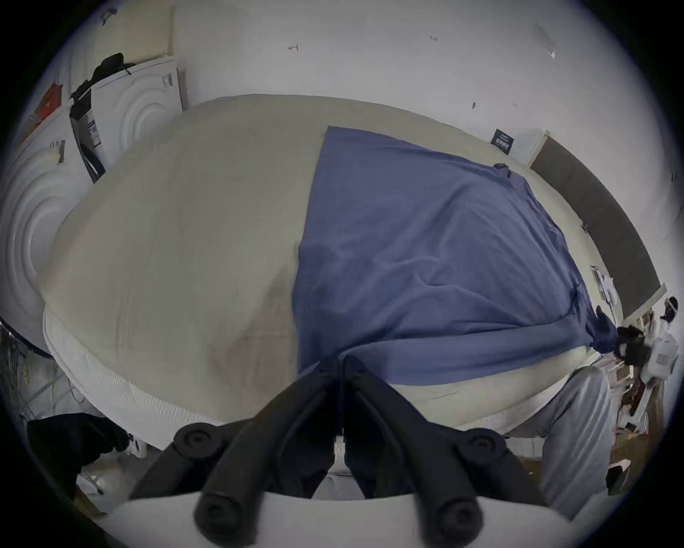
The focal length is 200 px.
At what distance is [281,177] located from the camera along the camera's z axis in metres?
0.249

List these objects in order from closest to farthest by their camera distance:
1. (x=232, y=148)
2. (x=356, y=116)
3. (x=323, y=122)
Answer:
1. (x=232, y=148)
2. (x=323, y=122)
3. (x=356, y=116)

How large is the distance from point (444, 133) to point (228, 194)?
2.629 ft

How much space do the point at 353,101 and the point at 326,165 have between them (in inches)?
30.95

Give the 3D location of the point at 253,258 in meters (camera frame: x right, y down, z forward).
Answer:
(-0.084, -0.016, 0.180)

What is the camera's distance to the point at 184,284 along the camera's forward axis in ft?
0.512

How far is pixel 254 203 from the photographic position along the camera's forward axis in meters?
0.216

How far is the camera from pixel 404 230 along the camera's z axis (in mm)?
218

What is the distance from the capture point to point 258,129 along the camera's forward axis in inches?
13.76

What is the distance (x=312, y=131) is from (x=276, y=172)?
0.624 ft

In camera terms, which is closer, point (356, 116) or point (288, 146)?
point (288, 146)

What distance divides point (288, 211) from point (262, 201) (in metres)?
0.040

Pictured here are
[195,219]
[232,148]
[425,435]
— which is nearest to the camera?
[425,435]

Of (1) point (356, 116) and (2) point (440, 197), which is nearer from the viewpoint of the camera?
(2) point (440, 197)

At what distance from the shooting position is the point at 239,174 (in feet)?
0.805

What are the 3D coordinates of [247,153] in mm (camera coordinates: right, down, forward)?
(-163, -209, 281)

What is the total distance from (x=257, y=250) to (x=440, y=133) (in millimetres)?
762

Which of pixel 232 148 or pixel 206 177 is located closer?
pixel 206 177

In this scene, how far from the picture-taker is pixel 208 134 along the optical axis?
33.1 centimetres

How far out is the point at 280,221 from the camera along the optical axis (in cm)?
20.6

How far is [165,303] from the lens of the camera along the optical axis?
14.3 centimetres

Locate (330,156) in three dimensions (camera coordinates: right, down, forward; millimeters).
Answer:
(-20, -188, 284)

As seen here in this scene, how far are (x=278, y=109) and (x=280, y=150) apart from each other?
363 mm
